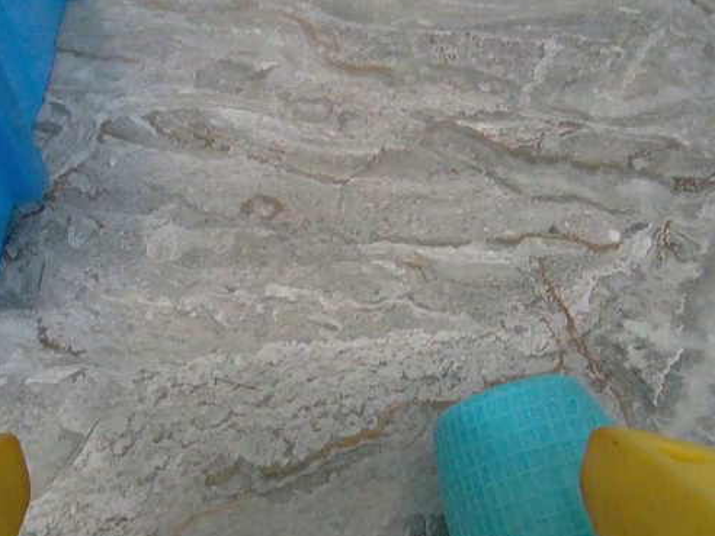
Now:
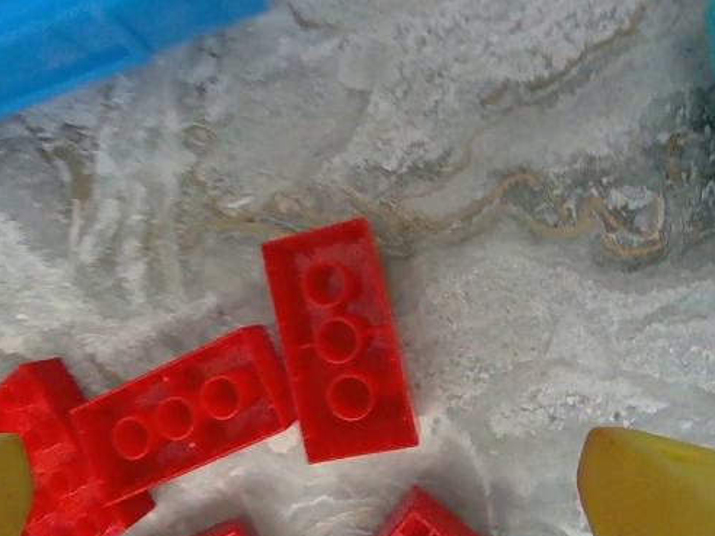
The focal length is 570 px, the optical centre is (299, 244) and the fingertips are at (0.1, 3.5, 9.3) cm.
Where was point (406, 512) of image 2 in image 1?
out of view
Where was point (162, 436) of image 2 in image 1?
out of view
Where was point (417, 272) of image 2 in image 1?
out of view
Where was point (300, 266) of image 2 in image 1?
out of view
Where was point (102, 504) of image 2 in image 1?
out of view
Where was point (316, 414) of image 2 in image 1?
out of view
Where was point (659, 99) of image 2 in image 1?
[398, 520]
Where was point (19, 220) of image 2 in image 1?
out of view
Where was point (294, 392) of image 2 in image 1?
out of view
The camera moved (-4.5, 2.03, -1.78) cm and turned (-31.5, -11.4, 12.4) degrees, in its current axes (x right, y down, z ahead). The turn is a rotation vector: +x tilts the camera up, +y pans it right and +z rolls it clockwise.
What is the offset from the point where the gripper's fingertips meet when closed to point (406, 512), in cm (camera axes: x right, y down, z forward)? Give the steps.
Match in image 1: out of view, so can't triangulate
Estimated depth ≈ 15.2 cm
Right of the camera = (x − centre x) × depth / focal length = (406 − 299) × 15.2 / 570 = 2.9 cm
Down from the camera = (y − centre y) × depth / focal length = (512 − 244) × 15.2 / 570 = 7.1 cm
Offset = (right, down, depth) − fingertips = (2.9, 7.1, 15.2) − (0.1, 3.5, 9.3) = (2.8, 3.6, 5.9) cm
Between the fingers? no
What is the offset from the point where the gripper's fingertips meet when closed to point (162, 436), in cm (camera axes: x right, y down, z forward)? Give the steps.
Match in image 1: out of view, so can't triangulate
Estimated depth ≈ 17.3 cm
Right of the camera = (x − centre x) × depth / focal length = (162 − 299) × 17.3 / 570 = -4.2 cm
Down from the camera = (y − centre y) × depth / focal length = (436 − 244) × 17.3 / 570 = 5.8 cm
Offset = (right, down, depth) − fingertips = (-4.2, 5.8, 17.3) − (0.1, 3.5, 9.3) = (-4.3, 2.3, 8.0) cm
Between the fingers? no
